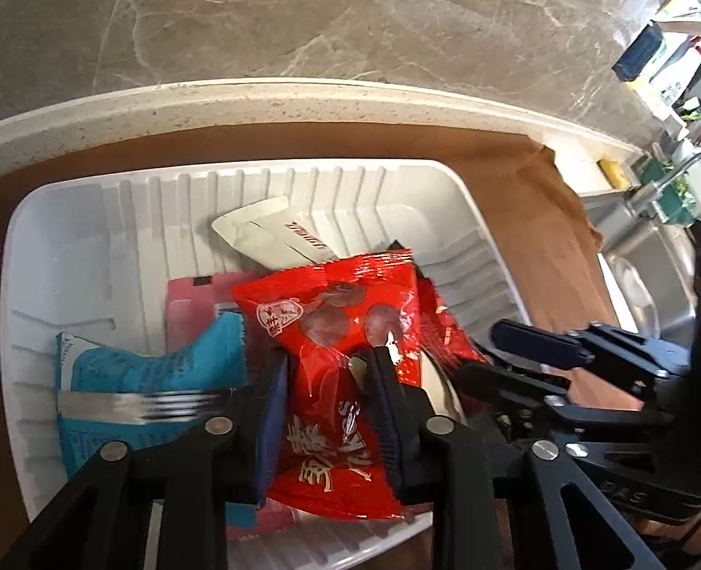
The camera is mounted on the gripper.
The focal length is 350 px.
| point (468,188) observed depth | 11.1 inches |
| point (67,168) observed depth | 5.1 inches |
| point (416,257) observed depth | 8.9 inches |
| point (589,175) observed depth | 19.4 inches |
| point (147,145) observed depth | 6.0 inches |
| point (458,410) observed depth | 6.0 inches |
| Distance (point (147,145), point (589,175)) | 25.1 inches |
